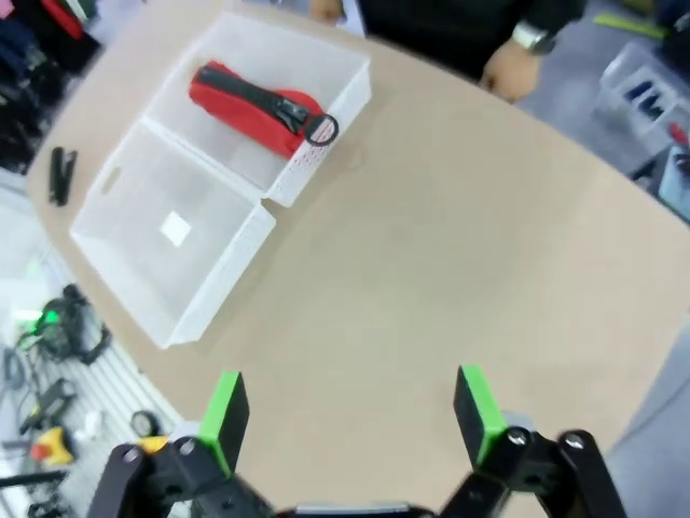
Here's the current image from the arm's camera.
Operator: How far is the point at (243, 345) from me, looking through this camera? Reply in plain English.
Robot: I'd say 48.1 cm.
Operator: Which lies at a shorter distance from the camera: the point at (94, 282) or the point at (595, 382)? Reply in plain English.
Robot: Closer: the point at (595, 382)
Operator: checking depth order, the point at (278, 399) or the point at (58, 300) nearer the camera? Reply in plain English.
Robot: The point at (278, 399), I think.
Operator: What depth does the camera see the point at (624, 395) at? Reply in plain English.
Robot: The point at (624, 395) sits about 35.1 cm away.
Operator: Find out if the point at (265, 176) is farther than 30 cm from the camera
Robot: yep
